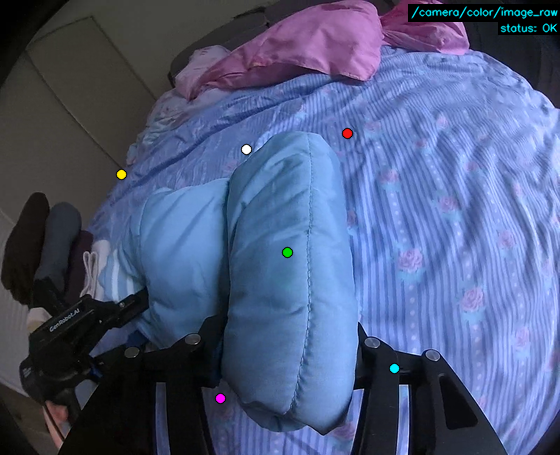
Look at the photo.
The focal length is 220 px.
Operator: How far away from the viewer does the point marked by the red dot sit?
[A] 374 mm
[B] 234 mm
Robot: B
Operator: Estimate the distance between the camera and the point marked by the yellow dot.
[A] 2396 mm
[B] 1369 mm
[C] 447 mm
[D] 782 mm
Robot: D
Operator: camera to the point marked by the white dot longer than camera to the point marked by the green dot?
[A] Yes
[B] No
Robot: A
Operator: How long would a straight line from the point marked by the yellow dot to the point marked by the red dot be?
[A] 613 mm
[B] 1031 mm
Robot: B
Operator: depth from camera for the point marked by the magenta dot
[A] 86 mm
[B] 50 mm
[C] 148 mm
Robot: C
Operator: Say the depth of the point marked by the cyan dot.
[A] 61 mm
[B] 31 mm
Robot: A
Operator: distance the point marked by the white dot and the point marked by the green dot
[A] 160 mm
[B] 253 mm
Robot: B
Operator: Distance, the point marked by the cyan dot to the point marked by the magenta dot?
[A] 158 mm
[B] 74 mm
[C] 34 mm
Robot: A
